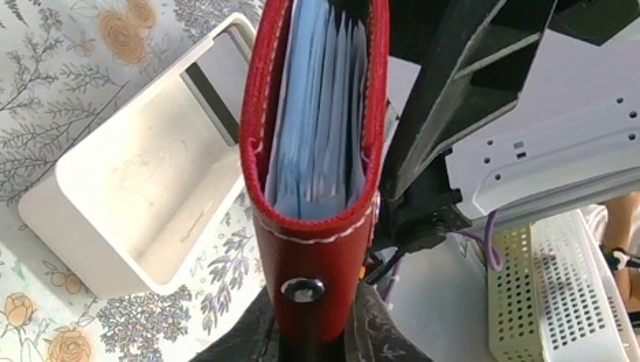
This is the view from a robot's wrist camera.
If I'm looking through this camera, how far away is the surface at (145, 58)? It's about 49.1 cm away.
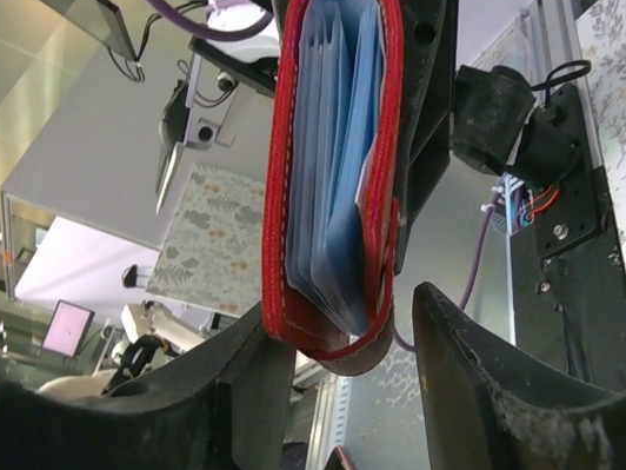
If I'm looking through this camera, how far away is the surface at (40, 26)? It's about 291.0 cm away.
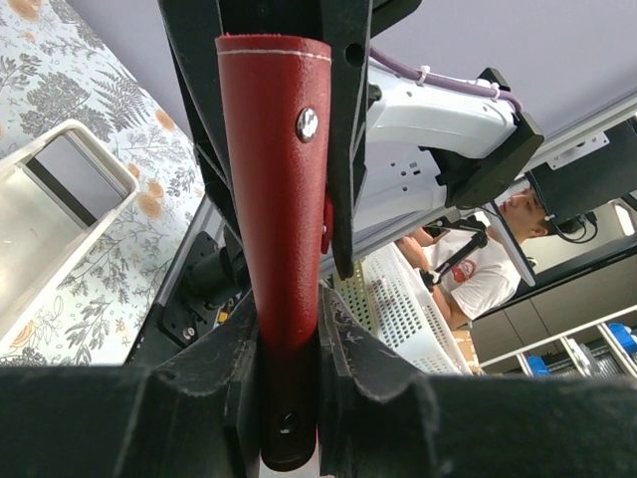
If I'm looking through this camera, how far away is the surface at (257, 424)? It's about 10.3 cm away.
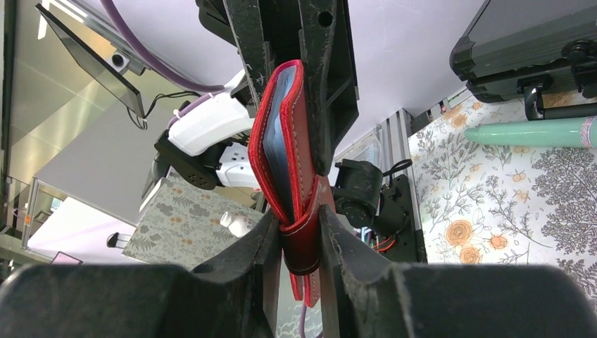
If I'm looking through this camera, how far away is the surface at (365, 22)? It's about 59.6 cm away.
